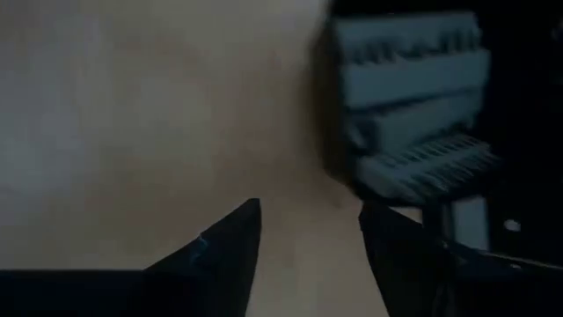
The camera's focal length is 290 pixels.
(1) How far into the scene is the grey ridged rack at (x=409, y=105), counting from the camera?
Solution: ~134 mm.
(2) How far into the scene is the spot at pixel (x=415, y=28), counting from the camera?
Solution: ~133 mm.
(3) How far into the scene is the spot at pixel (x=24, y=71), counting from the camera?
Solution: ~112 mm.
(4) How far into the scene is the spot at pixel (x=399, y=118), counting from the camera?
Solution: ~131 mm.
(5) How far into the scene is the spot at pixel (x=222, y=242), counting from the camera?
Solution: ~71 mm.
(6) How far into the scene is the spot at pixel (x=208, y=206), counting from the camera?
Solution: ~148 mm.
(7) How far back from the lens is the spot at pixel (x=217, y=76)?
Solution: ~151 mm.
